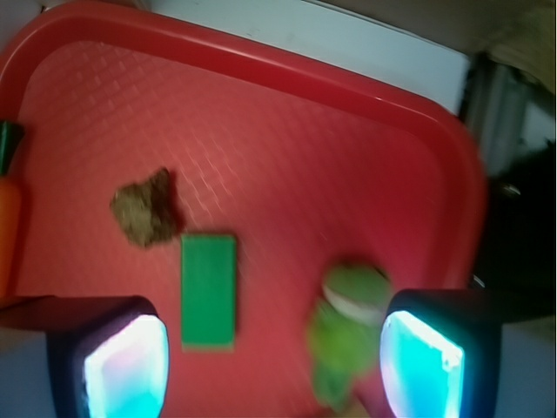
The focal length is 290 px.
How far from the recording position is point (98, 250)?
0.170 metres

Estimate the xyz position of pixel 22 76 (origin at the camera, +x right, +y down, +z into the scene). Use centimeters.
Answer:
(-14.5, -8.2, 15.5)

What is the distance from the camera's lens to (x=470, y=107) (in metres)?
0.178

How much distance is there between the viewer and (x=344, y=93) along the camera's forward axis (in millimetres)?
164

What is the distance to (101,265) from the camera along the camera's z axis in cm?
17.0

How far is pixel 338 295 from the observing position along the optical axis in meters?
0.152

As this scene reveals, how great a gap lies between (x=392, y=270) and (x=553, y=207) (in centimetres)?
10.2

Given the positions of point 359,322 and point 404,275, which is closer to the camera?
point 359,322

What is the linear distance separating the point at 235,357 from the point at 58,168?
0.519ft

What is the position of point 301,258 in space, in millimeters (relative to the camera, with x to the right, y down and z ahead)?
(23, 28, 177)

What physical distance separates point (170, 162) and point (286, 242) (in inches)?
3.33

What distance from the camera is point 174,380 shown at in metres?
0.177

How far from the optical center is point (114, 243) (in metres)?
0.170

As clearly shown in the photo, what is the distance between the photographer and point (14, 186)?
0.154 meters

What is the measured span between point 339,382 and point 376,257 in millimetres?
76

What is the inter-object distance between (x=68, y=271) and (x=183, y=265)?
7.7 centimetres

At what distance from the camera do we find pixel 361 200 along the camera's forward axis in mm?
178

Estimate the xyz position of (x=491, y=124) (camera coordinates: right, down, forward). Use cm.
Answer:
(15.0, -5.9, 17.8)

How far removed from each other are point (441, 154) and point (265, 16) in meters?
0.137
